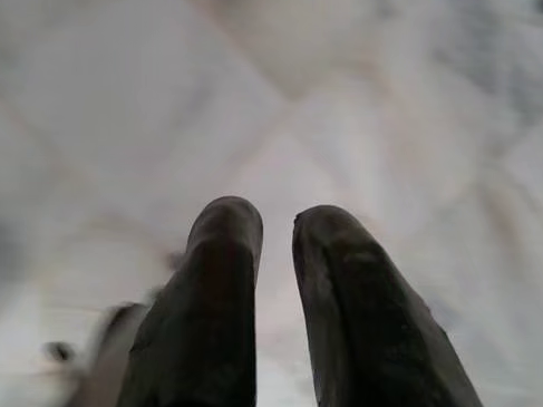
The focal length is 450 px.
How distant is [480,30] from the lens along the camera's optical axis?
2.400 feet

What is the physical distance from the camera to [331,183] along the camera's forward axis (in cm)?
64.2

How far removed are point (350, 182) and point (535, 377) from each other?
43.9cm

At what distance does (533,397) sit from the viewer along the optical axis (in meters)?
0.742

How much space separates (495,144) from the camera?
0.725 meters

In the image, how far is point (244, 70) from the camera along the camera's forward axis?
62.6cm

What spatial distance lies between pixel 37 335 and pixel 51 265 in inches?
3.75

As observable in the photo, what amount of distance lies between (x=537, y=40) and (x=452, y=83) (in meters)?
0.168

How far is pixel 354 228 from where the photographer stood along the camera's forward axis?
3.24 inches

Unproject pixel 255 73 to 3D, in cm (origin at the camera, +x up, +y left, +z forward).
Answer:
(18.3, 2.3, 62.9)

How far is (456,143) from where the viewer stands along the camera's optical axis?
2.336 feet

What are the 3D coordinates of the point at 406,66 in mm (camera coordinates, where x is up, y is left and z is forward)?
(210, -206, 699)

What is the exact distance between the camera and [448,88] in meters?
0.715

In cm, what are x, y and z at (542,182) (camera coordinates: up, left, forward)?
(3.4, -42.7, 73.6)

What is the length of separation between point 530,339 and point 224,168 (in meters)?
0.551

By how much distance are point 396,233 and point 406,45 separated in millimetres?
291

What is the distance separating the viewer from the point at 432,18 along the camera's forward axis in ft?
2.344

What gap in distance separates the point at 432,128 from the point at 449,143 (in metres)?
0.036
